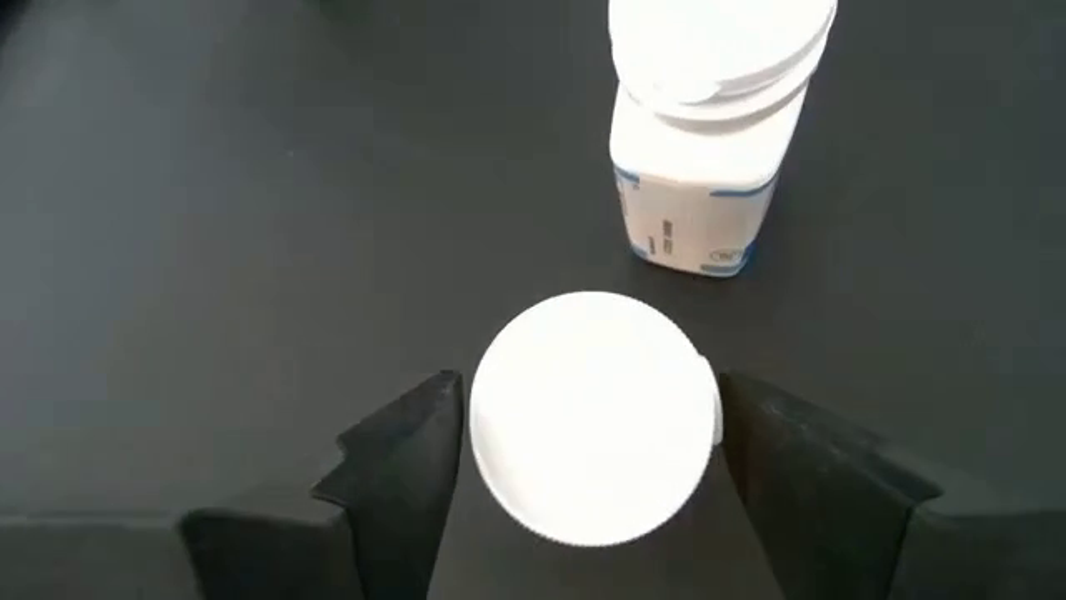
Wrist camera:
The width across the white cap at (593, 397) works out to 4.5 cm.
